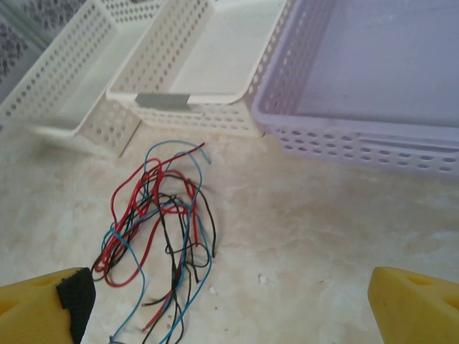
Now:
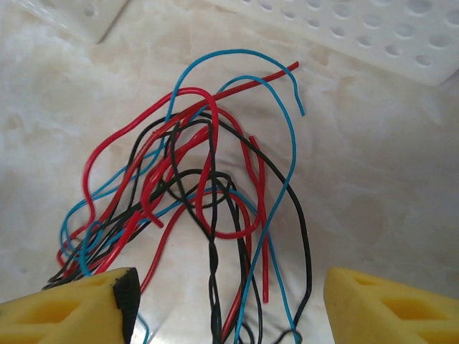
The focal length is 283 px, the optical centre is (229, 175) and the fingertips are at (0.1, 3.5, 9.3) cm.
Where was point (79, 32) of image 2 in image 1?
[109, 154]
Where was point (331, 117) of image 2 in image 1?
[222, 161]
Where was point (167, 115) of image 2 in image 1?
[143, 174]
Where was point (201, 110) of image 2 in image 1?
[158, 168]
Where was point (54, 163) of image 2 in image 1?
[97, 217]
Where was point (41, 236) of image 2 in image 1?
[91, 254]
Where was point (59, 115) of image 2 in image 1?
[100, 195]
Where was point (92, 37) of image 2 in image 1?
[116, 155]
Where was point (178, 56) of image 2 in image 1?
[155, 154]
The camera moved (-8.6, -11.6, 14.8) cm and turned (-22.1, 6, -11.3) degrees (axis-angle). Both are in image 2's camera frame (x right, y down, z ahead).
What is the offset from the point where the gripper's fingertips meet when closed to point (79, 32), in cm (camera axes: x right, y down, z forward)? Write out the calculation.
Match in image 1: (109, 154)
Lens distortion: small
With the camera's turn undone = (109, 154) rotated by (22.1, -6, 11.3) degrees = (73, -2)
Disparity in y = -2 - 32 = -34 px
Pixels from centre = -2 - 175 = -177 px
Depth = (focal length * move down - pixels from centre * move ahead) / disparity = (283 * (-11.6) - (-177) * 14.8) / (-34) = (-3282.8 - (-2619.6)) / (-34) = -663.2 / (-34) = 19.5 cm
Right of the camera ≈ -10.6 cm
Down from the camera ≈ -10.0 cm
From the fingertips = (right, down, depth) - fingertips = (-10.6, -10.0, 19.5) - (0.1, 3.5, 9.3) = (-10.7, -13.5, 10.2) cm
Would closing now pinch that exact spot? no
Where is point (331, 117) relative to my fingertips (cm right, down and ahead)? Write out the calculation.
Match in image 1: (222, 161)
Lens distortion: small
With the camera's turn undone = (222, 161) rotated by (22.1, -6, 11.3) degrees = (205, 39)
Disparity in x = 205 - 331 = -126 px
Pixels from centre = 205 - 229 = -24 px
Depth = (focal length * move right - pixels from centre * move ahead) / disparity = (283 * (-8.6) - (-24) * 14.8) / (-126) = (-2433.8 - (-355.2)) / (-126) = -2078.6 / (-126) = 16.5 cm
Right of the camera = (x - centre x) * depth / focal length = (331 - 229) * 16.5 / 283 = 5.9 cm
Down from the camera = (y - centre y) * depth / focal length = (117 - 175) * 16.5 / 283 = -3.4 cm
From the fingertips = (right, down, depth) - fingertips = (5.9, -3.4, 16.5) - (0.1, 3.5, 9.3) = (5.8, -6.9, 7.2) cm
Would closing now pinch that exact spot? no
